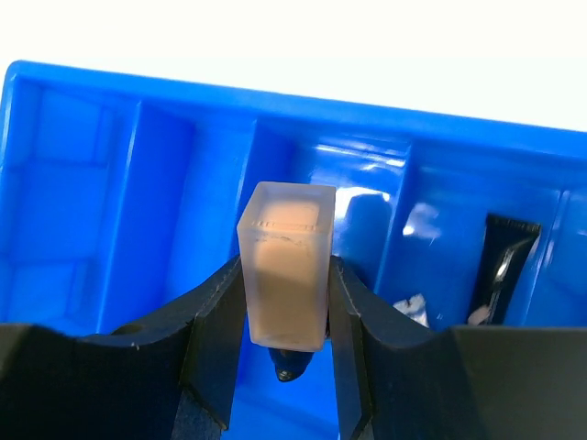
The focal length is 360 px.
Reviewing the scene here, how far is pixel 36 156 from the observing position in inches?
9.75

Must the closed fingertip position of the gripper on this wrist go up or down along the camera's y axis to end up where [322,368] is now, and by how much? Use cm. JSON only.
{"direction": "down", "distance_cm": 8.1}

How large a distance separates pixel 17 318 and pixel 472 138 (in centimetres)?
31.9

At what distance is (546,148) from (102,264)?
32.1 cm

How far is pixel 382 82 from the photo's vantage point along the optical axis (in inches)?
9.08

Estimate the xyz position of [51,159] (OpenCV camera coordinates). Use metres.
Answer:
(-0.181, -0.042, 0.257)

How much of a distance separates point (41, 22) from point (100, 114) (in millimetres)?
141

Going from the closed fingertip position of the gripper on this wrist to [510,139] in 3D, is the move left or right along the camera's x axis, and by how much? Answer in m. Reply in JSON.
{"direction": "right", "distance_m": 0.084}

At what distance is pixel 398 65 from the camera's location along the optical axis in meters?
0.23

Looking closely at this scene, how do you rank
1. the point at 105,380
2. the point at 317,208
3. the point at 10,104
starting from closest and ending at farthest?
the point at 105,380
the point at 317,208
the point at 10,104

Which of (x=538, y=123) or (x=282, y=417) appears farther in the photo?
(x=282, y=417)

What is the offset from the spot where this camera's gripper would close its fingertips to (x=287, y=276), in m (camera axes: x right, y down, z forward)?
(0.001, 0.003, -0.016)

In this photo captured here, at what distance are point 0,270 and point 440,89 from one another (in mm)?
314

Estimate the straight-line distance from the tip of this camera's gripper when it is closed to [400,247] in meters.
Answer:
0.10

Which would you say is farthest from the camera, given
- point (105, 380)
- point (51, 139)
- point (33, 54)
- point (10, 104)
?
point (33, 54)

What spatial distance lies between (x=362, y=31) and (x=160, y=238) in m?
0.20

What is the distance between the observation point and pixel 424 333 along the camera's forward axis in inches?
2.82

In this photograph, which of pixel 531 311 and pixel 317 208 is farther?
pixel 531 311

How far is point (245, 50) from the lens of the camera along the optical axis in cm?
26.4

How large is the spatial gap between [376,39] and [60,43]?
0.29 metres

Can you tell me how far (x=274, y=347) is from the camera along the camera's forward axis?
0.16 meters

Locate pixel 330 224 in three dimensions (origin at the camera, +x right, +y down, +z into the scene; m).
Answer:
(0.010, 0.002, 0.128)

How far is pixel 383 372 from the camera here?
0.05 meters

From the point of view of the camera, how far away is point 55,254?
276mm

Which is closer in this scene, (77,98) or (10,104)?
(10,104)

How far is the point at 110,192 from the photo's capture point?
0.30 m

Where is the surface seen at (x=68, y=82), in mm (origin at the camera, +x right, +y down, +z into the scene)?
(-138, -80, 210)
